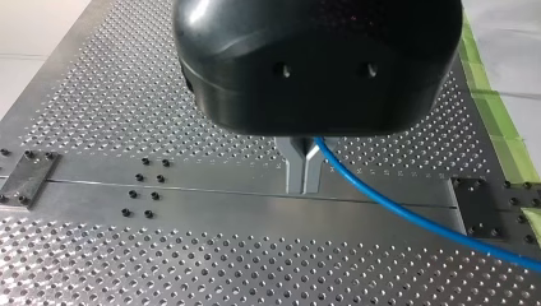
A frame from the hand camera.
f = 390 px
Pixel (474, 69) has a depth from the camera of 0.744 m.
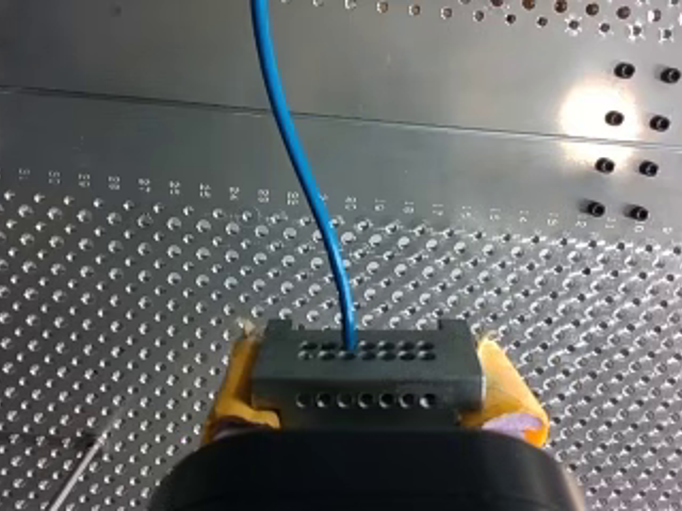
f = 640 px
Pixel (224, 169) has a depth from the camera of 0.435 m.
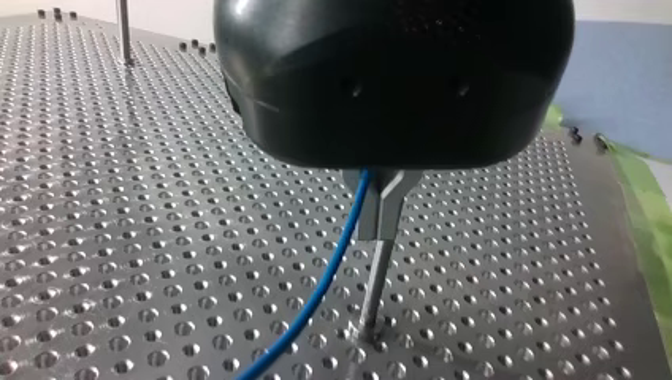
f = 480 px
The thin post seen at (370, 298) has a depth from the camera of 0.235 m.
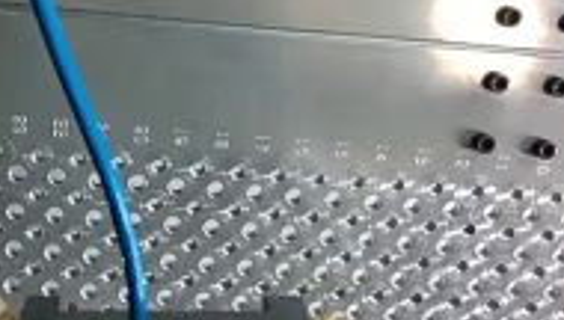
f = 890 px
Pixel (93, 102) has a depth from the camera of 0.428 m.
